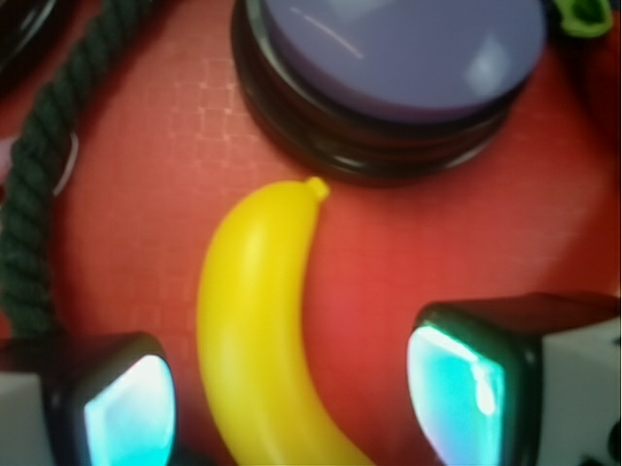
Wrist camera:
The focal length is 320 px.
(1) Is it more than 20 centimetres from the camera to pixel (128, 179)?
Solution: No.
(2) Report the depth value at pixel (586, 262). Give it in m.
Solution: Around 0.096 metres.
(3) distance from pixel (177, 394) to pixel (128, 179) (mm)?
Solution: Around 64 millimetres.
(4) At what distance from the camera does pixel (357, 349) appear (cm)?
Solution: Around 9.1 centimetres.
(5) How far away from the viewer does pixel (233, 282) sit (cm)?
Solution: Around 7.1 centimetres.
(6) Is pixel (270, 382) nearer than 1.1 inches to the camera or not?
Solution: No.
